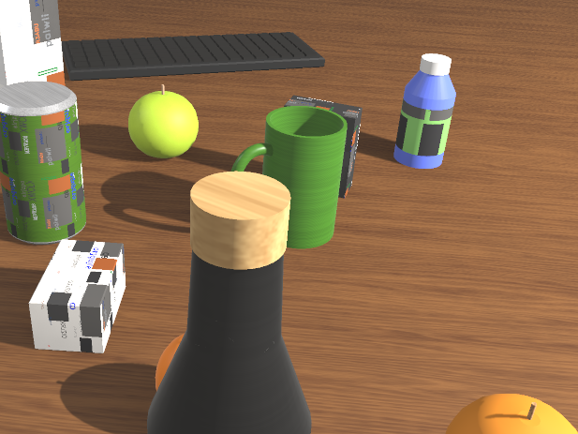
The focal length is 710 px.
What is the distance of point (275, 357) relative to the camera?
23.5 centimetres

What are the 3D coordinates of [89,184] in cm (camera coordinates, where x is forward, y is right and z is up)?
(68.7, -19.4, 3.2)

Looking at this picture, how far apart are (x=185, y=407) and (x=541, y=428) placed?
21.1cm

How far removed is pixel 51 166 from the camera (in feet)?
1.82

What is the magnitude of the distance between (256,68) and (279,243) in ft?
2.69

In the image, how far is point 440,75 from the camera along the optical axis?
73.2cm

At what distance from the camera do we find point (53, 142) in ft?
1.80

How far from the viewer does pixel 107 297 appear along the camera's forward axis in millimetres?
484

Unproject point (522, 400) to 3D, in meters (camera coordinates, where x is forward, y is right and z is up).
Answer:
(0.381, 0.123, -0.097)

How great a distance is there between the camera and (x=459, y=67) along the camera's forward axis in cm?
108.1

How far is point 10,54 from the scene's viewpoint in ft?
2.31

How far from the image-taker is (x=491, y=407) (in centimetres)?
37.8

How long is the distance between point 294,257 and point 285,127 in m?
0.11

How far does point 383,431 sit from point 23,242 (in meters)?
0.34

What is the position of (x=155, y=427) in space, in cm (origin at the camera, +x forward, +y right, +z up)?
(24.6, -4.6, -7.3)

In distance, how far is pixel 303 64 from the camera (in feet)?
3.36
